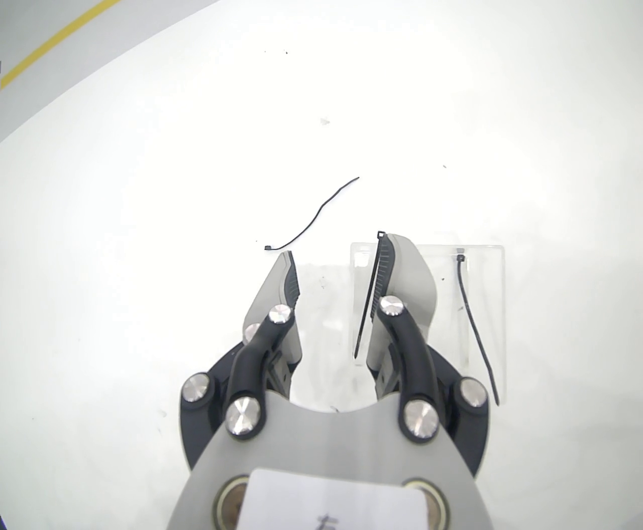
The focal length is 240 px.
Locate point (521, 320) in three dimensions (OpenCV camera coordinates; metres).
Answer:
(0.141, 0.050, 0.176)

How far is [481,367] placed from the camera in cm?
17.5

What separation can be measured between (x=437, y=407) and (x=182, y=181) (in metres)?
0.24

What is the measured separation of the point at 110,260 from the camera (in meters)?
0.21

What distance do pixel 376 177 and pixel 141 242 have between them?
8.49 inches

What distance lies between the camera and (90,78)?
231 millimetres

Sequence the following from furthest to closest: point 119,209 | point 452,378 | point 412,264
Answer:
point 119,209
point 412,264
point 452,378

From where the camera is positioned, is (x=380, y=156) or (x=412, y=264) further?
(x=380, y=156)

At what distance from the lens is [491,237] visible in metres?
0.18

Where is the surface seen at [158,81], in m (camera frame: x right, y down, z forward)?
(-0.171, -0.170, 0.222)

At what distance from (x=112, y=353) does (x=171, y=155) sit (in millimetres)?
188

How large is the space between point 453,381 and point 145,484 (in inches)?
11.12

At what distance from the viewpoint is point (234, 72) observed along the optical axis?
0.709ft

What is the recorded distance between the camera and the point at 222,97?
0.21 m

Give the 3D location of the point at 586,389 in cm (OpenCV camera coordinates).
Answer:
(18.9, 10.1, 16.7)

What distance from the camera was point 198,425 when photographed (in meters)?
0.06

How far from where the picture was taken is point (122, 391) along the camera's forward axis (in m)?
0.20

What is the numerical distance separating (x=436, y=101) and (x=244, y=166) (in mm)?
170

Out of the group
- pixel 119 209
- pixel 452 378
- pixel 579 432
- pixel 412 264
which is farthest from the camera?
pixel 119 209

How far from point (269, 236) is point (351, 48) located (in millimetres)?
182

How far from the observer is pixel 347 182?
198 mm

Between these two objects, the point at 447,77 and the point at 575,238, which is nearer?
the point at 575,238
